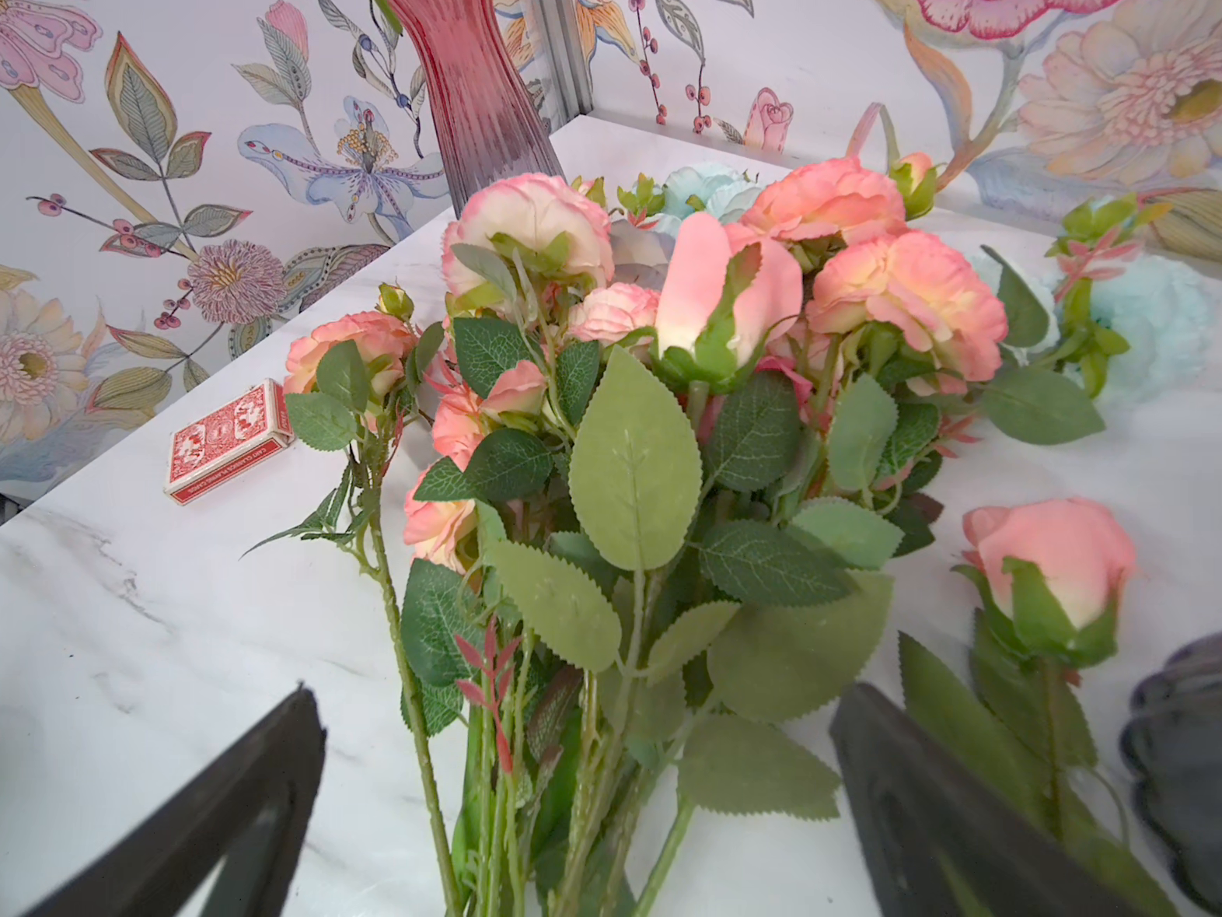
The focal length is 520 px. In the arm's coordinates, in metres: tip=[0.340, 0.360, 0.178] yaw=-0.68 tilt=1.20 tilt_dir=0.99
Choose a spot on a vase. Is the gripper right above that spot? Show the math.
Vase: at (491, 134)
Going straight down, the gripper lands at: (670, 835)
Gap right in the image ≈ -0.074 m
Gap up in the image ≈ 0.375 m
Image right, in the arm's axes = (cos(yaw), sin(yaw)) = (cos(-0.68), sin(-0.68)) = (0.778, -0.629)
Image up, in the arm's axes = (-sin(yaw), cos(yaw)) = (0.629, 0.778)
Move = gap right × image right + gap up × image up = -0.074 × (0.778, -0.629) + 0.375 × (0.629, 0.778) = (0.178, 0.338) m
Goal = tip + move = (0.340, 0.360) + (0.178, 0.338) = (0.518, 0.698) m
Length of the move = √(0.178² + 0.338²) = 0.382 m
Lined up (within 0.02 m)? 0.382 ≥ 0.02, so no
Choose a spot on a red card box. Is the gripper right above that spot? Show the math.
Red card box: at (221, 445)
Going straight down, the gripper lands at: (670, 835)
Gap right in the image ≈ -0.320 m
Gap up in the image ≈ 0.231 m
Image right, in the arm's axes = (cos(yaw), sin(yaw)) = (cos(-0.68), sin(-0.68)) = (0.778, -0.629)
Image up, in the arm's axes = (-sin(yaw), cos(yaw)) = (0.629, 0.778)
Move = gap right × image right + gap up × image up = -0.320 × (0.778, -0.629) + 0.231 × (0.629, 0.778) = (-0.104, 0.381) m
Goal = tip + move = (0.340, 0.360) + (-0.104, 0.381) = (0.236, 0.741) m
Length of the move = √((-0.104)² + 0.381²) = 0.395 m
Lined up (within 0.02 m)? 0.395 ≥ 0.02, so no
